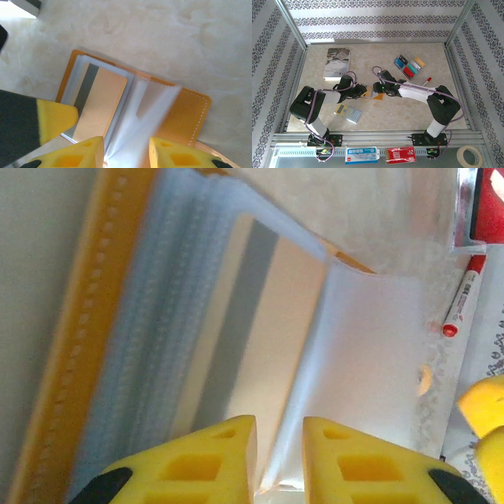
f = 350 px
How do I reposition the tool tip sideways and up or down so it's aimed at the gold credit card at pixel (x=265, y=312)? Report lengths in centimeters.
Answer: left: 0.4, up: 2.4
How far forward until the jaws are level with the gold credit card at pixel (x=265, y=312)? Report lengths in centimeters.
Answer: 2.4
